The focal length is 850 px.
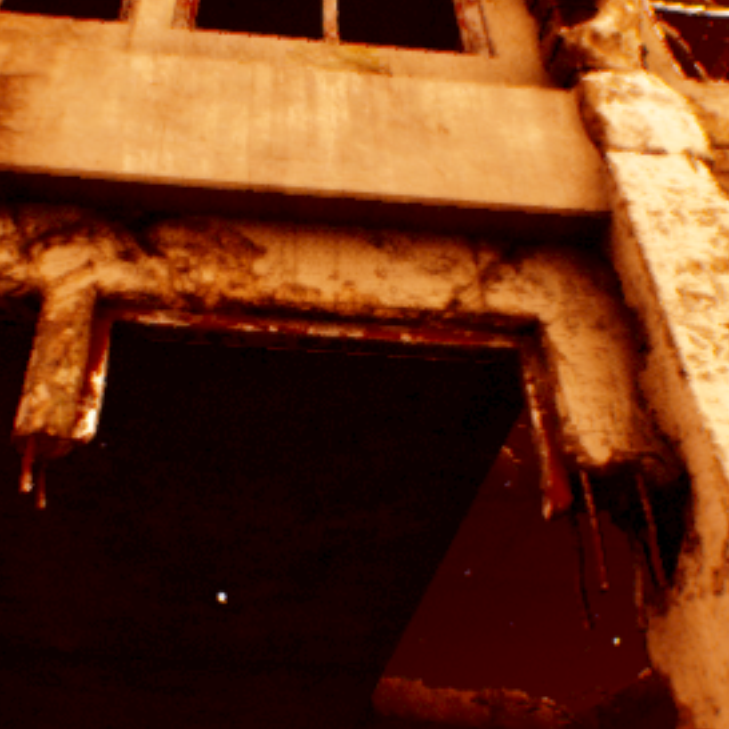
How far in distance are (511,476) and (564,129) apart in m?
8.01

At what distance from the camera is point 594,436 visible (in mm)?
2449

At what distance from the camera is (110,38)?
10.6ft

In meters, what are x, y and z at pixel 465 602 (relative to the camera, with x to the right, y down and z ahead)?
(1.54, 3.72, 13.71)

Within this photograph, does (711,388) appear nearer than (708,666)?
No

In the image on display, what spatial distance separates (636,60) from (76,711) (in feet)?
23.9

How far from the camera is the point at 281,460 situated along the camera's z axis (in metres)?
4.47

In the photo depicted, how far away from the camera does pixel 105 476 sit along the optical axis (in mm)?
4532

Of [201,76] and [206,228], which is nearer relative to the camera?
[206,228]

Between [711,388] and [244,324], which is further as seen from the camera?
[244,324]

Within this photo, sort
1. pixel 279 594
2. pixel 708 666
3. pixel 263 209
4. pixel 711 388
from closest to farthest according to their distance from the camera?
pixel 708 666, pixel 711 388, pixel 263 209, pixel 279 594

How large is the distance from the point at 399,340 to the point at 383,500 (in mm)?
2376

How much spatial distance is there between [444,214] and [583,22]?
4.86 ft

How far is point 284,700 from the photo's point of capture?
770cm

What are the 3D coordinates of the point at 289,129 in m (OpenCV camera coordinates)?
(-0.26, -0.80, 2.86)

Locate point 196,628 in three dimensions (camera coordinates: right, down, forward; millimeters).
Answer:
(-1265, 1953, 6294)

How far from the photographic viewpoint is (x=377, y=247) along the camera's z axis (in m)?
2.78

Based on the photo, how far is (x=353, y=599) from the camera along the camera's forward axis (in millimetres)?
5940

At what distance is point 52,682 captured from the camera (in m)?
7.17

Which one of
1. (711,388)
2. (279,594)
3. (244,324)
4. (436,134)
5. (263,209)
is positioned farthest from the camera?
(279,594)

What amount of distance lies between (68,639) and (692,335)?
217 inches

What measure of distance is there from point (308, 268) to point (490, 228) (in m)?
0.63

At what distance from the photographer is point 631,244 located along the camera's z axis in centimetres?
269
